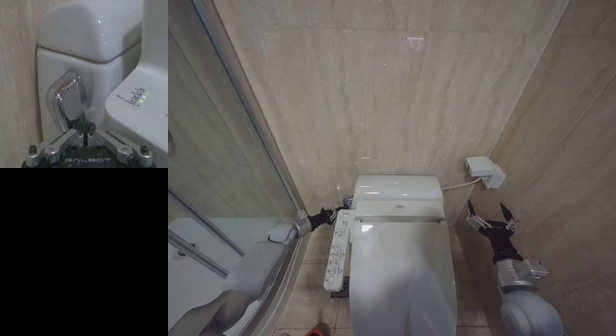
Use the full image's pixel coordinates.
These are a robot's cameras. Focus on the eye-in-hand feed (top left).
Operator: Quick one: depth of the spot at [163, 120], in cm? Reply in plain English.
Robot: In this image, the depth of the spot at [163, 120] is roughly 14.7 cm.
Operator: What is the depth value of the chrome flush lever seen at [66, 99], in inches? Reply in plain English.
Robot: The depth of the chrome flush lever seen at [66, 99] is 8.0 in.
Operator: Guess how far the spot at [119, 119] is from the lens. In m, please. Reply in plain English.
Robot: Measured from the camera, the spot at [119, 119] is 0.149 m away.
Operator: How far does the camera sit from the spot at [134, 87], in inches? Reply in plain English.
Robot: Looking through the camera, the spot at [134, 87] is about 7.1 in away.
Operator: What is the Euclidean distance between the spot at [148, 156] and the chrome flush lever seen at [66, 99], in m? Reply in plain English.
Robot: A string stretched from the spot at [148, 156] to the chrome flush lever seen at [66, 99] would measure 0.109 m.
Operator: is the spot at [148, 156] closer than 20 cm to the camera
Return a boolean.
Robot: True
